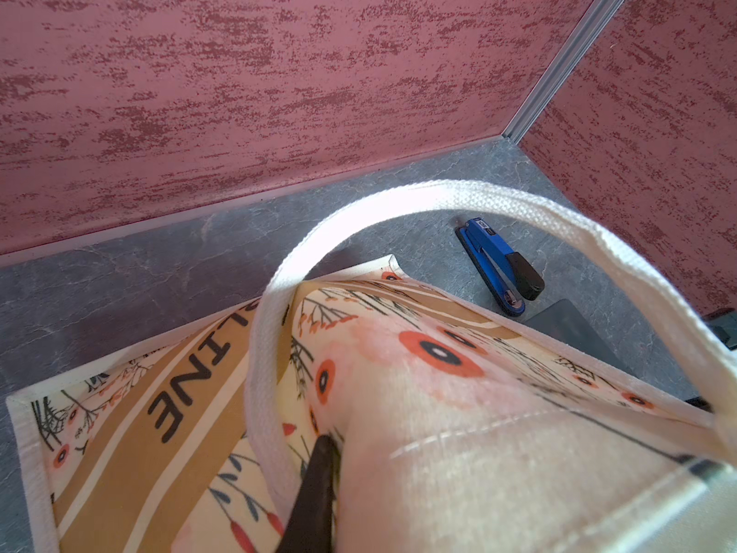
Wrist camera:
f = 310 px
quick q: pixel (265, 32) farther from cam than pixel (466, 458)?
Yes

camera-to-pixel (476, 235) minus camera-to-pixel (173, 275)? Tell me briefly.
149 millimetres, approximately.

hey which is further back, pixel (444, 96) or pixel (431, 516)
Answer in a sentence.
Pixel (444, 96) is the farther one.

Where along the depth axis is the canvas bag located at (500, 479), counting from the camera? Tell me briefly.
Close to 68 millimetres.

